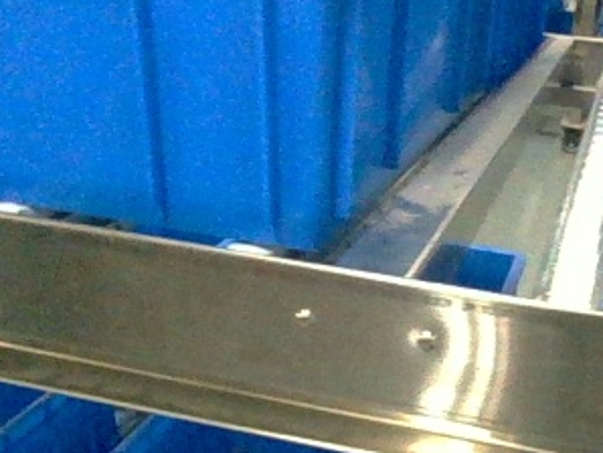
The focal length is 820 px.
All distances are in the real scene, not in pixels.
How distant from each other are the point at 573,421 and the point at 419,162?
9.88 inches

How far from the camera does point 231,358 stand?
0.40 m

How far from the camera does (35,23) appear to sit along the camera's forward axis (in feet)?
1.47

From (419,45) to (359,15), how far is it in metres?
0.15

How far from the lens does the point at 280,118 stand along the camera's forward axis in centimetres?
41.5

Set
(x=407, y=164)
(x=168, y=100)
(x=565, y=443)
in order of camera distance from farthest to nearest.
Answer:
(x=407, y=164) → (x=168, y=100) → (x=565, y=443)

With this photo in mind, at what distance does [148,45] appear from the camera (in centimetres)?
42.4

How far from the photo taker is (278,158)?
42.2 cm

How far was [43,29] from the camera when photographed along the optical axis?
0.45m

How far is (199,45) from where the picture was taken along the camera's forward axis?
0.41 m

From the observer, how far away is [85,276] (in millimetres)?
413

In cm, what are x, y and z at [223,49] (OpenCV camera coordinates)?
(-3.4, -8.1, 41.0)

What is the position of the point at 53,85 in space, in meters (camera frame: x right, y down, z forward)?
(-0.122, -0.069, 0.456)

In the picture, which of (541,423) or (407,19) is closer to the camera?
(541,423)

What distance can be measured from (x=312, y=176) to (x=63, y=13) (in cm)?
14.1

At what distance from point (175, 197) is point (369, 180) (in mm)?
108

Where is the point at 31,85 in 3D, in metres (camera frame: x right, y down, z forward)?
(-0.134, -0.069, 0.461)

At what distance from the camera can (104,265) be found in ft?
1.33

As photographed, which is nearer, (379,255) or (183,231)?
(379,255)

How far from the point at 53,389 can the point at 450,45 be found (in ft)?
1.26

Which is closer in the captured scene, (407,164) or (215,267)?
(215,267)

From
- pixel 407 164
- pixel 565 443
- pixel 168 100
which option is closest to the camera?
pixel 565 443

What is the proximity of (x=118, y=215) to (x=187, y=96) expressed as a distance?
8.3 centimetres
